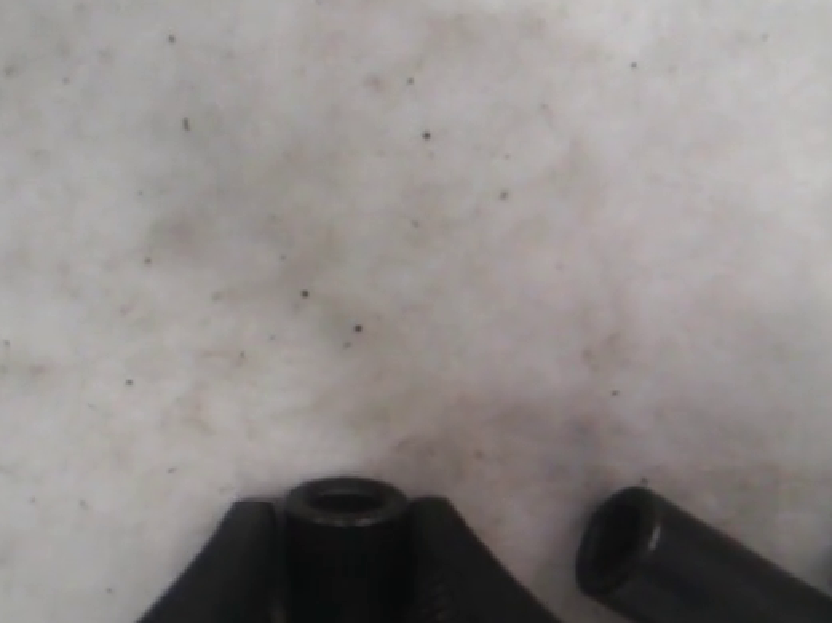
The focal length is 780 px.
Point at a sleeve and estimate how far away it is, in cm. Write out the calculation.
Location: (345, 622)
Edges: (284, 613), (409, 609)
Size in pixels = √((409 - 284)² + (613 - 609)²) = 125 px
Actual size ≈ 1.8 cm
Distance = focal length × actual size / size in pixels = 780 × 1.8 / 125 = 11.2 cm
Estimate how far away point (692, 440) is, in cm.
11.7
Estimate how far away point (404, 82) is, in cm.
10.9
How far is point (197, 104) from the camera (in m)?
0.110
